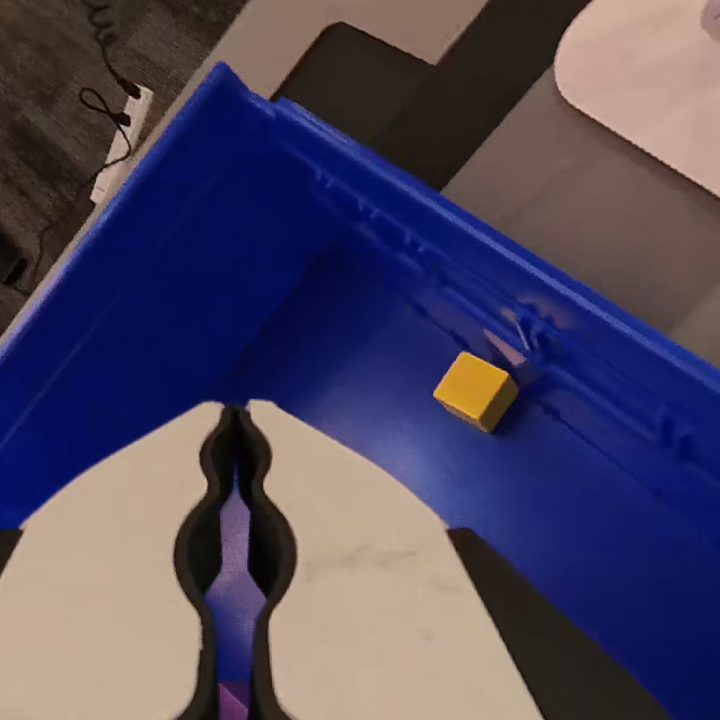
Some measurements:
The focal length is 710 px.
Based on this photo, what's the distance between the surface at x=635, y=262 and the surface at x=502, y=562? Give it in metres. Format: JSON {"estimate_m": 0.224}
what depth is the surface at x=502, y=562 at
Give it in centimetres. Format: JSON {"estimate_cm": 9.0}
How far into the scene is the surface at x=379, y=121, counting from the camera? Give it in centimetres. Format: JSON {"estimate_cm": 36.2}
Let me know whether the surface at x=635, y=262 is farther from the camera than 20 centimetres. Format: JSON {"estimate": true}
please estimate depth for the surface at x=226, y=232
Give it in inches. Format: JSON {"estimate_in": 11.7}
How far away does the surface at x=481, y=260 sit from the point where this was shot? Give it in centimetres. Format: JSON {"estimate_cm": 21.3}
